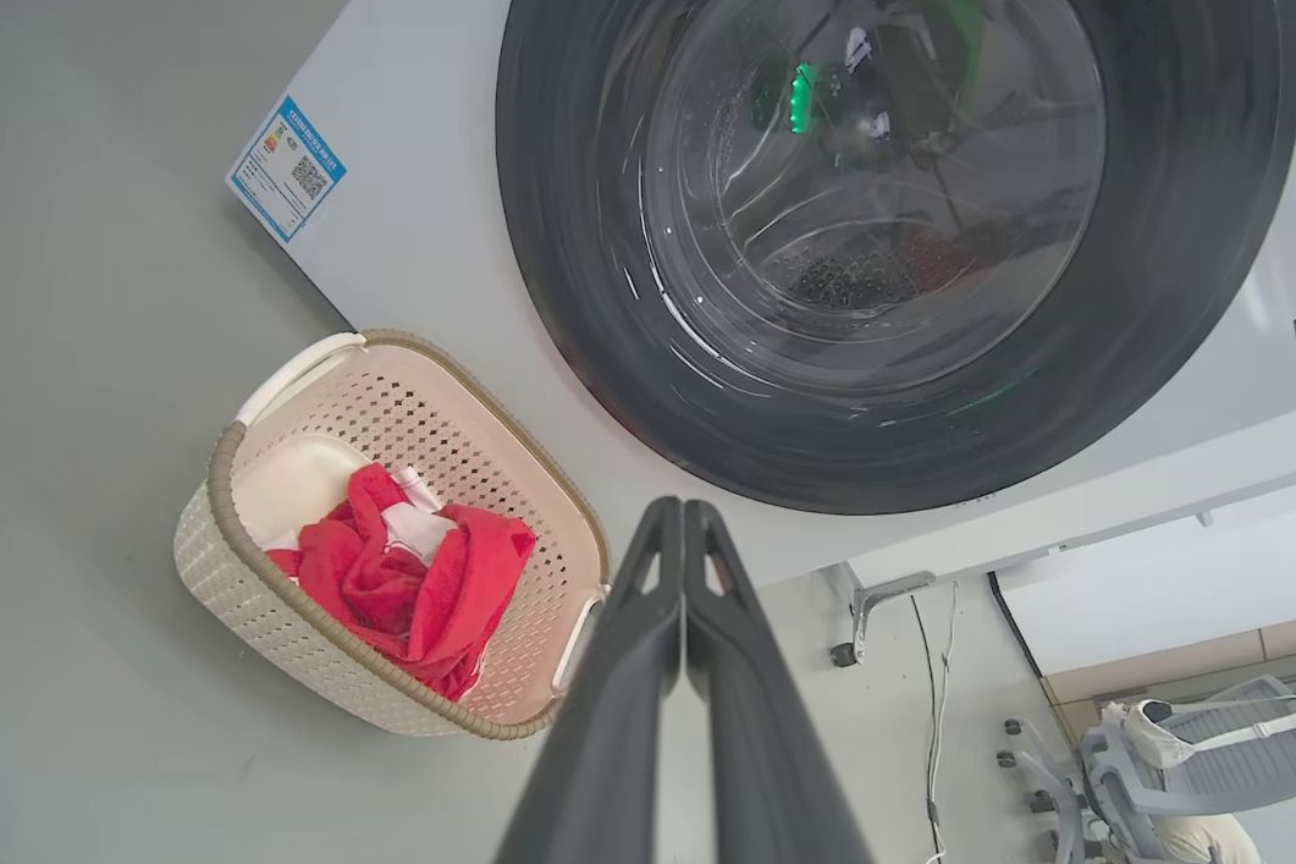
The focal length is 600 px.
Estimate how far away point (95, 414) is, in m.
0.369
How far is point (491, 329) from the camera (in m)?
0.493
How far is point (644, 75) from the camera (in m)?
0.380
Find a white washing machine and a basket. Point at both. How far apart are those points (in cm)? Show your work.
White washing machine: pixel (955, 274), depth: about 42.4 cm
Basket: pixel (375, 394), depth: about 46.2 cm
Gap in the image plane: about 44.0 cm
Depth gap = 46.2 - 42.4 = 3.8 cm
Total distance = sqrt(gap in the image plane^2 + depth gap^2) = sqrt(44.0^2 + 3.8^2) = 44.2 cm
